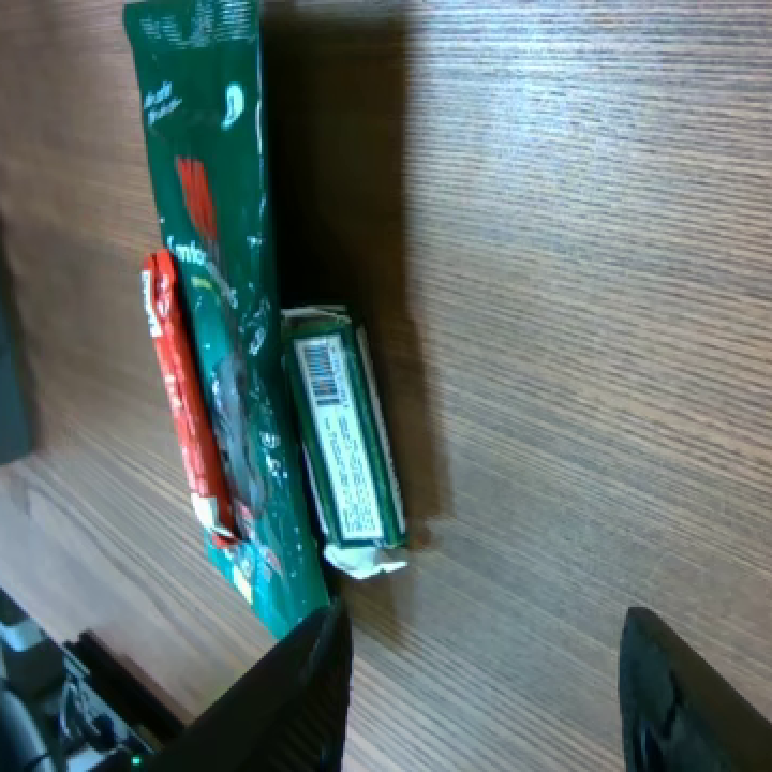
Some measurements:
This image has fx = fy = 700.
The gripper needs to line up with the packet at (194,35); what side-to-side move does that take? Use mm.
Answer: 104 millimetres left
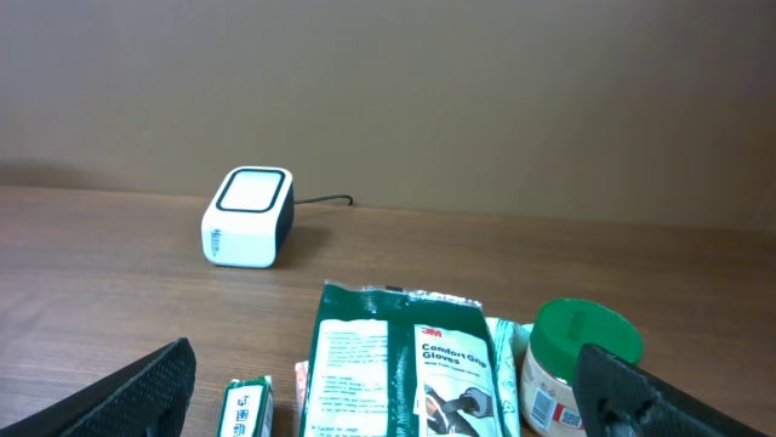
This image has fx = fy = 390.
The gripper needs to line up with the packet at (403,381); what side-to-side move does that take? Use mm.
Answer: 12 millimetres right
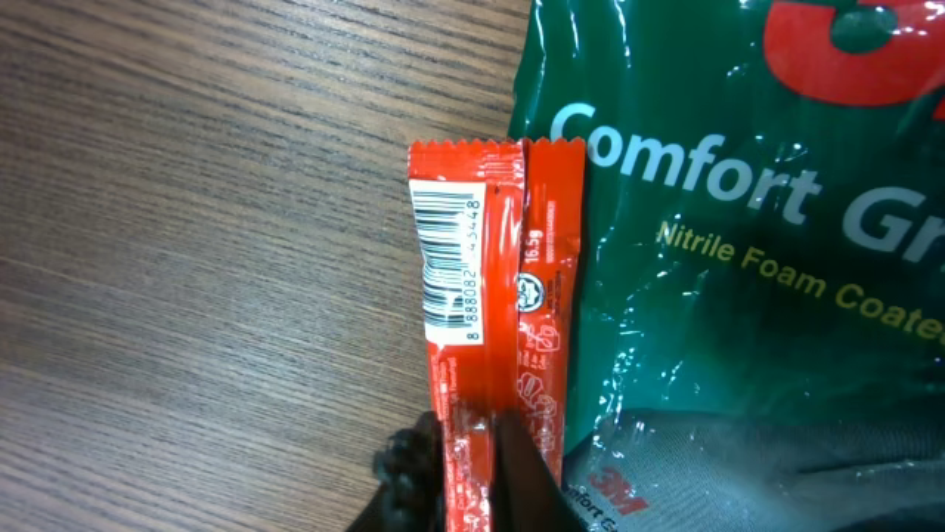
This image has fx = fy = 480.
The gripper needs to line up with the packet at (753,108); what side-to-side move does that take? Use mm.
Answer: 45 millimetres right
